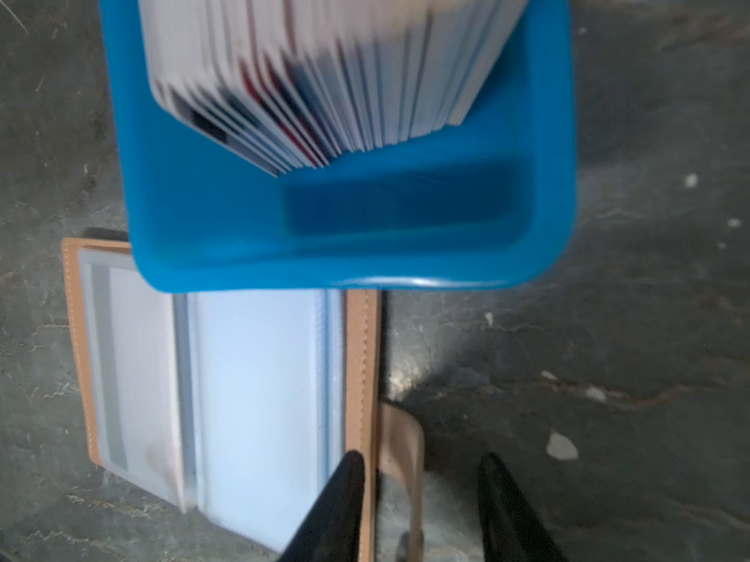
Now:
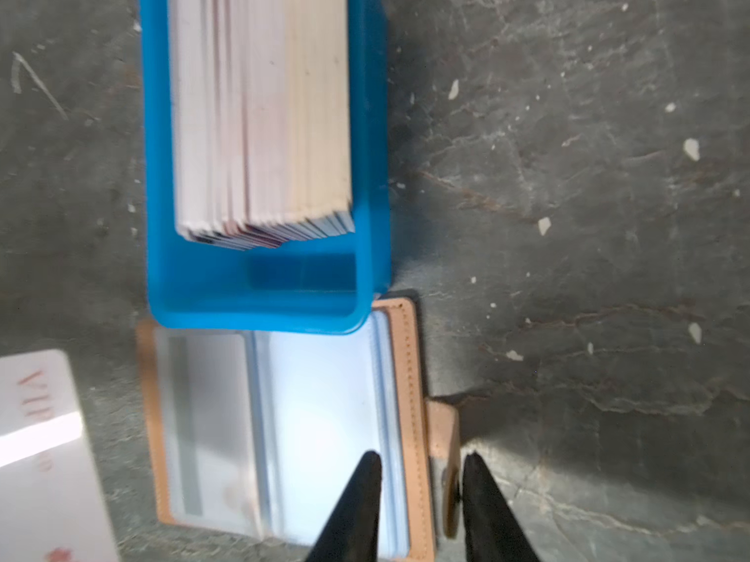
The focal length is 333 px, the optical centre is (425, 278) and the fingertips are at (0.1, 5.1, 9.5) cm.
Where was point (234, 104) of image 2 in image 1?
out of view
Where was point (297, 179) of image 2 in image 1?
out of view
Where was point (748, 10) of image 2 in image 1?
out of view
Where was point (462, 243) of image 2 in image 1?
[666, 114]
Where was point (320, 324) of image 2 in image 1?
[443, 271]
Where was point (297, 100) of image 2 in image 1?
out of view
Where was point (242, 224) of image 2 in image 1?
[280, 60]
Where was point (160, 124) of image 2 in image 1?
out of view
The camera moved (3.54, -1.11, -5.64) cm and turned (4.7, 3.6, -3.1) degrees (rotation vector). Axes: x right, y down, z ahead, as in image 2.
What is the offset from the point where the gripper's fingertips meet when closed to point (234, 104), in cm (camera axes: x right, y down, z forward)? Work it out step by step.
Match in image 1: out of view, so can't triangulate
Depth by eye ≈ 10.4 cm
Right of the camera ≈ -6.0 cm
Down from the camera ≈ -5.1 cm
Offset = (right, down, depth) - fingertips = (-6.0, -5.1, 10.4) - (0.1, 5.1, 9.5) = (-6.1, -10.2, 0.9) cm
Between the fingers? no
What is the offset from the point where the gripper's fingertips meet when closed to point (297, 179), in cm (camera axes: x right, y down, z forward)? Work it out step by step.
Match in image 1: out of view, so can't triangulate
Depth by eye ≈ 9.9 cm
Right of the camera = (x - centre x) * depth / focal length = (297 - 425) * 9.9 / 333 = -3.8 cm
Down from the camera = (y - centre y) * depth / focal length = (179 - 278) * 9.9 / 333 = -2.9 cm
Offset = (right, down, depth) - fingertips = (-3.8, -2.9, 9.9) - (0.1, 5.1, 9.5) = (-3.9, -8.0, 0.4) cm
Between the fingers? no
